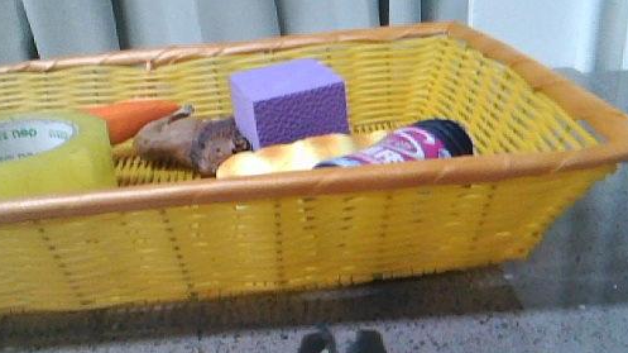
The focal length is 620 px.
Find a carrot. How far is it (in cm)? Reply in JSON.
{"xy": [129, 118], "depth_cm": 42.9}
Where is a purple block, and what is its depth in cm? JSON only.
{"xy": [288, 103], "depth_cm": 36.5}
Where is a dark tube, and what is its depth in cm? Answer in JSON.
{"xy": [396, 148], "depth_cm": 28.9}
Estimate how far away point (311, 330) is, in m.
0.266
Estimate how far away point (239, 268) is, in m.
0.259
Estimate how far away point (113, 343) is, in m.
0.265
